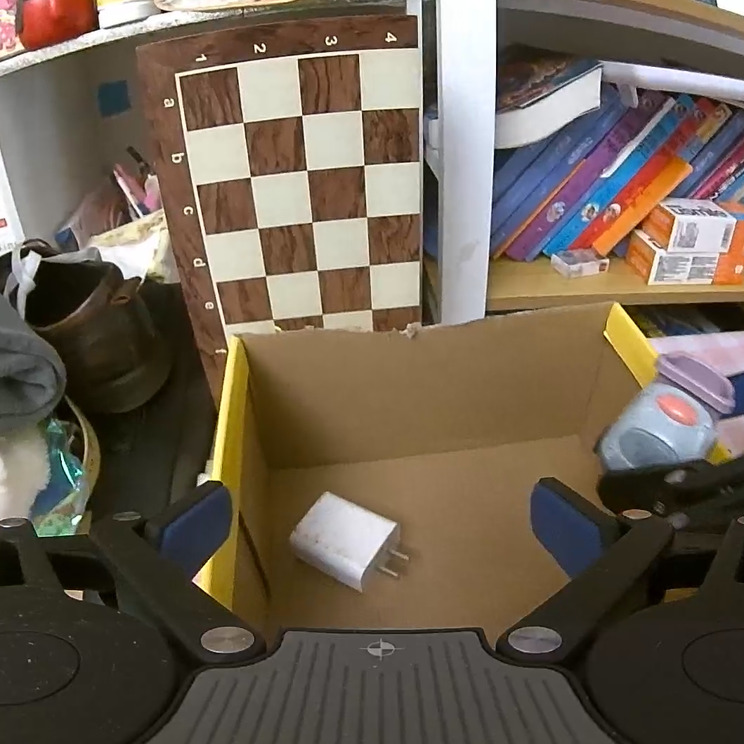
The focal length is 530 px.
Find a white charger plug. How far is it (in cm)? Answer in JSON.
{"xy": [341, 538], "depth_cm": 28.4}
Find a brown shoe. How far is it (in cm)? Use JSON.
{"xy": [91, 313], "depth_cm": 28.9}
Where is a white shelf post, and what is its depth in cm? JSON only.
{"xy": [470, 8], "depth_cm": 29.4}
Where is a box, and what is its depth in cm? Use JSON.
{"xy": [681, 224], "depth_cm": 44.0}
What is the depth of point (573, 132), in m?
0.44
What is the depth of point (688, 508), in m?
0.13
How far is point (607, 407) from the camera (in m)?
0.33
